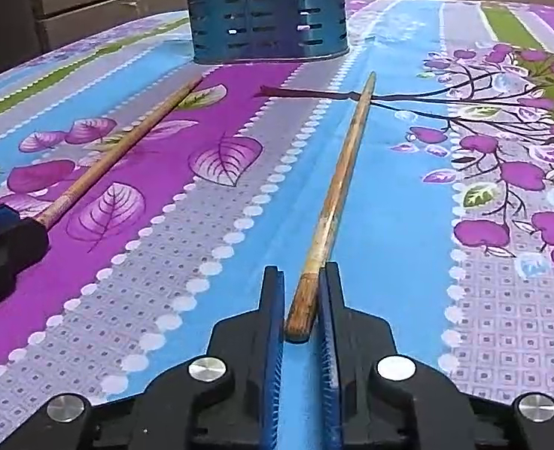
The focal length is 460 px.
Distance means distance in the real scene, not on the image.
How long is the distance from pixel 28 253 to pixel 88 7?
35.74 inches

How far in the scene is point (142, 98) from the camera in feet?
1.075

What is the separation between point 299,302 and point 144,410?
0.065 metres

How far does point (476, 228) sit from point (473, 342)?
0.053m

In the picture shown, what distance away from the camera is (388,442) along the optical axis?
0.072m

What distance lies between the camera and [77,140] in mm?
270

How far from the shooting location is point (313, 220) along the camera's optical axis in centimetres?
17.0

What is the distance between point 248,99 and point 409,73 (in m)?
0.116

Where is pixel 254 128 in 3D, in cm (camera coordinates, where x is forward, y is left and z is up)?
(25.2, 1.2, 5.3)

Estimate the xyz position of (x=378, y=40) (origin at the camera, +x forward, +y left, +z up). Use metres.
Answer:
(0.397, -0.093, 0.169)

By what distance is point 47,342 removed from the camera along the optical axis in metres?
0.127

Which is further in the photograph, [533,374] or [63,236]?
[63,236]

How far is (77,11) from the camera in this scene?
0.844 meters

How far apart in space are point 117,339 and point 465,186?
0.457ft

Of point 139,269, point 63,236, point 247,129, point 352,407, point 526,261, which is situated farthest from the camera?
point 247,129

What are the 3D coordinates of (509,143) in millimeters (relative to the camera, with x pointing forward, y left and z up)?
(201, -111, 37)

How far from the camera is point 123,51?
48.0cm

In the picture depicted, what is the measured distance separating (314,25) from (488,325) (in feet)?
1.013

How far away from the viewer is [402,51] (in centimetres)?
35.5

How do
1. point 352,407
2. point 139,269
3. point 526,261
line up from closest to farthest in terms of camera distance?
point 352,407, point 526,261, point 139,269

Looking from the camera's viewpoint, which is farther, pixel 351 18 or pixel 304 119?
pixel 351 18

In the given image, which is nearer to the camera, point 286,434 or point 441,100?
point 286,434

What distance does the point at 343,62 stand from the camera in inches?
13.79
